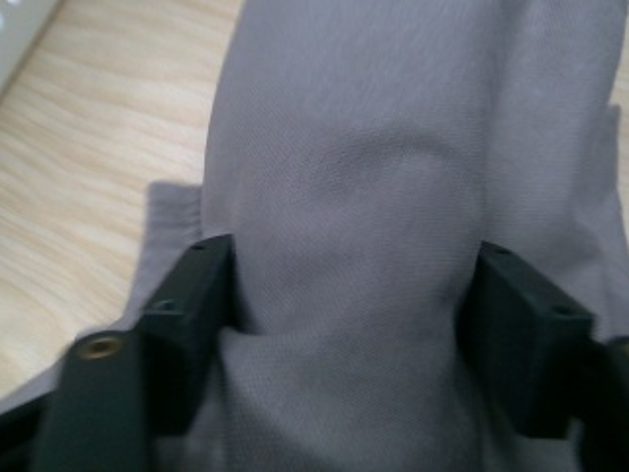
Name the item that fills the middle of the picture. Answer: A piece of grey fabric
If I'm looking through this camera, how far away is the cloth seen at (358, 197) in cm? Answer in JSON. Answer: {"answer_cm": 8.5}
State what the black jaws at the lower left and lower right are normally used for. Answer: Gripping and holding objects
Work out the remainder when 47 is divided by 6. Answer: 5
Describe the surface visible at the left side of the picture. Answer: Light wood-grain surface
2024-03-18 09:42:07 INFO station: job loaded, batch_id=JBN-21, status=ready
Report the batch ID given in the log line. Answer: The batch ID is JBN-21.
